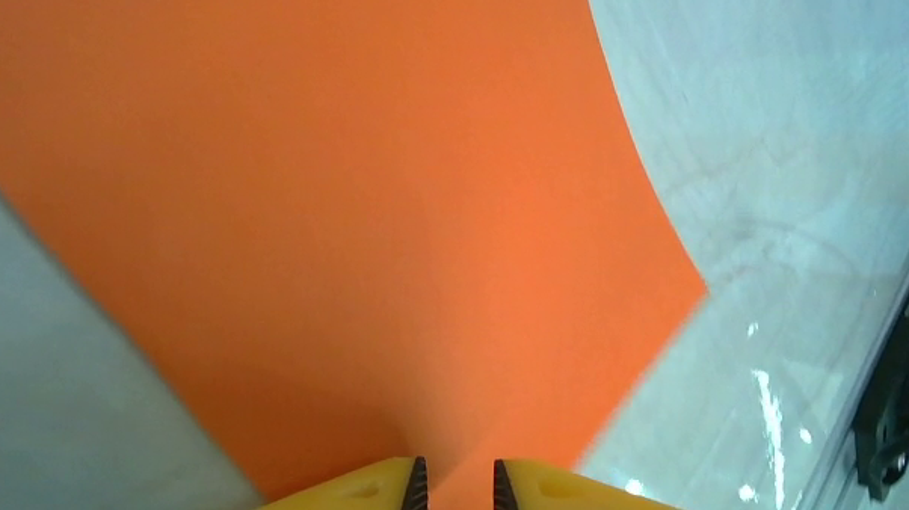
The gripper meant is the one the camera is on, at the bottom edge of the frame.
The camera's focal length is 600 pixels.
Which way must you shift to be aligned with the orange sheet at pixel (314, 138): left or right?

left

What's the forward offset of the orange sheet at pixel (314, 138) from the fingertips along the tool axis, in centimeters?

approx. 0.8 cm

